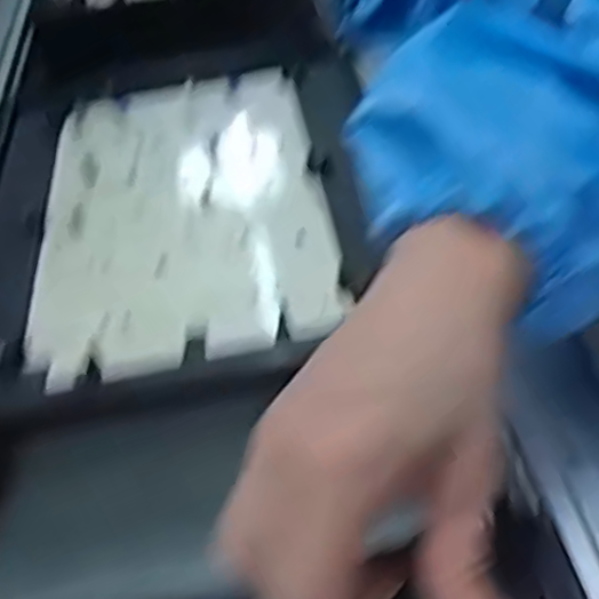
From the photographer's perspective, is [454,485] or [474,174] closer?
[454,485]

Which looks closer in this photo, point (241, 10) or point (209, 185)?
point (209, 185)

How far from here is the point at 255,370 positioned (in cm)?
39.6

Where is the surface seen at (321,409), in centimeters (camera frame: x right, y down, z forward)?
(0.7, 3.3, 23.7)

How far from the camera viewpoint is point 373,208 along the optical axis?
29.9 centimetres

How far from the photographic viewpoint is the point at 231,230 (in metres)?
0.48

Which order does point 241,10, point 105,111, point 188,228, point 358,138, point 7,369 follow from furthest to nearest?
1. point 241,10
2. point 105,111
3. point 188,228
4. point 7,369
5. point 358,138

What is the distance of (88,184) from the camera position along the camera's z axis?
53.3 cm

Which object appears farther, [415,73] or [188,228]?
[188,228]

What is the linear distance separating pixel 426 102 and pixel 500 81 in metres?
0.03

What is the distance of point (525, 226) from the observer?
0.855 ft

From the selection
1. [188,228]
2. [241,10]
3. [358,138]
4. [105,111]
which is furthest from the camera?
[241,10]

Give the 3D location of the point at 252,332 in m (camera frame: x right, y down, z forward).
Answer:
(-0.024, 0.017, 0.411)

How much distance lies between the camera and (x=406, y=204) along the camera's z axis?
0.956 feet

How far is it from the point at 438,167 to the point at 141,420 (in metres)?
0.20

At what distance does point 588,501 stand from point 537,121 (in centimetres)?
14.8

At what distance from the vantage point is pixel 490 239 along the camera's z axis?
0.857 feet

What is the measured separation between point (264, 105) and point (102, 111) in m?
0.12

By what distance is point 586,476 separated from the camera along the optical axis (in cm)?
31.2

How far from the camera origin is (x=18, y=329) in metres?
0.43

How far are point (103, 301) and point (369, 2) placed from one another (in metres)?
0.32

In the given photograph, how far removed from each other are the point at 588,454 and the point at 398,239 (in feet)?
0.40

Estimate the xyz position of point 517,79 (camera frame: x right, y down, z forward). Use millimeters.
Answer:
(83, -84, 302)
